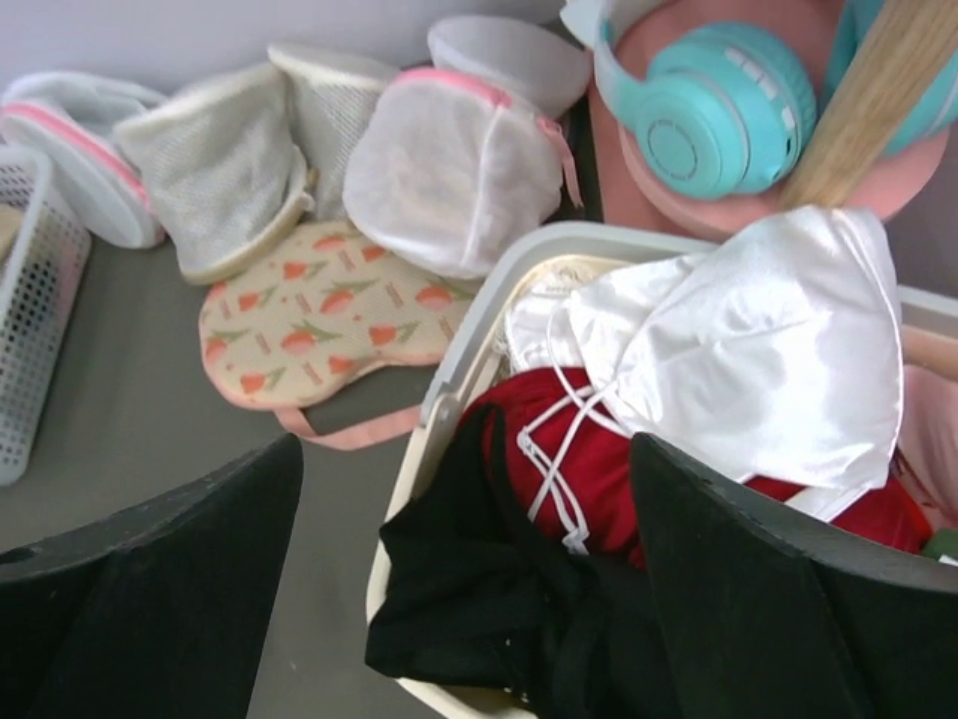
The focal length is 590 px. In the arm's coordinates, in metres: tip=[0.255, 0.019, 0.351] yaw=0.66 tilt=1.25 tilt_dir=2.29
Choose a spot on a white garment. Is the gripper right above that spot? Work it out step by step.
White garment: pixel (732, 345)
Going straight down, the gripper lands at: (522, 519)
Gap right in the picture ≈ 0.101 m
Gap up in the picture ≈ 0.067 m
Picture right, in the arm's axes = (cos(yaw), sin(yaw)) = (cos(0.66), sin(0.66)) = (0.790, 0.613)
Picture up, in the arm's axes = (-sin(yaw), cos(yaw)) = (-0.613, 0.790)
Move = gap right × picture right + gap up × picture up = 0.101 × (0.790, 0.613) + 0.067 × (-0.613, 0.790) = (0.039, 0.115) m
New position = tip + move = (0.255, 0.019) + (0.039, 0.115) = (0.294, 0.134) m
Length of the move = √(0.039² + 0.115²) = 0.121 m
Lined up (within 0.02 m)? 0.121 ≥ 0.02, so no
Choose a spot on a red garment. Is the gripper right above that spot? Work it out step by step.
Red garment: pixel (600, 465)
Going straight down, the gripper lands at: (522, 519)
Gap right in the picture ≈ 0.042 m
Gap up in the picture ≈ 0.026 m
Picture right, in the arm's axes = (cos(yaw), sin(yaw)) = (cos(0.66), sin(0.66)) = (0.790, 0.613)
Picture up, in the arm's axes = (-sin(yaw), cos(yaw)) = (-0.613, 0.790)
Move = gap right × picture right + gap up × picture up = 0.042 × (0.790, 0.613) + 0.026 × (-0.613, 0.790) = (0.017, 0.046) m
New position = tip + move = (0.255, 0.019) + (0.017, 0.046) = (0.272, 0.065) m
Length of the move = √(0.017² + 0.046²) = 0.049 m
Lined up (within 0.02 m)? 0.049 ≥ 0.02, so no
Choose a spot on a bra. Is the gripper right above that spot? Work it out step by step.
Bra: pixel (479, 628)
Going straight down, the gripper lands at: (522, 519)
Gap right in the picture ≈ -0.014 m
Gap up in the picture ≈ -0.049 m
Picture right, in the arm's axes = (cos(yaw), sin(yaw)) = (cos(0.66), sin(0.66)) = (0.790, 0.613)
Picture up, in the arm's axes = (-sin(yaw), cos(yaw)) = (-0.613, 0.790)
Move = gap right × picture right + gap up × picture up = -0.014 × (0.790, 0.613) + (-0.049) × (-0.613, 0.790) = (0.019, -0.047) m
New position = tip + move = (0.255, 0.019) + (0.019, -0.047) = (0.274, -0.028) m
Length of the move = √(0.019² + (-0.047)²) = 0.051 m
Lined up (within 0.02 m)? 0.051 ≥ 0.02, so no
